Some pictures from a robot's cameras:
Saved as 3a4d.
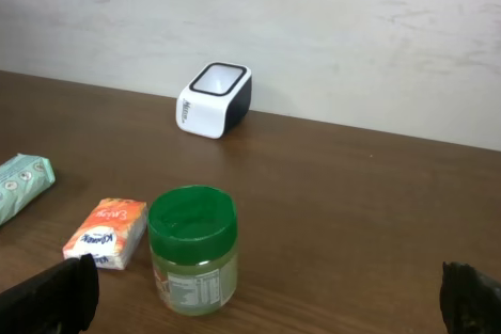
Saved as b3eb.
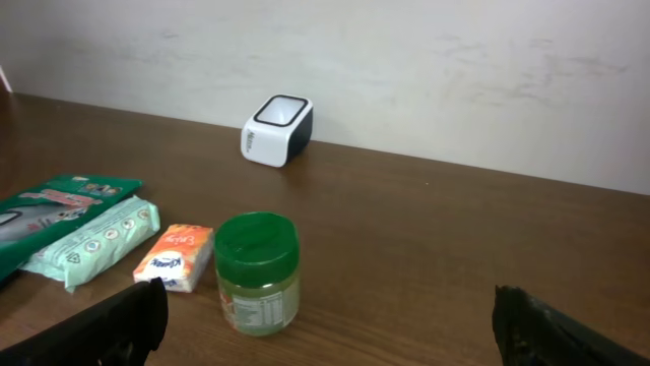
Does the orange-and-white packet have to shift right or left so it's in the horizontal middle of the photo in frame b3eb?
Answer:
right
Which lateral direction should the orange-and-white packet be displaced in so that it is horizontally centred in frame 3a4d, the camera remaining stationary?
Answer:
right
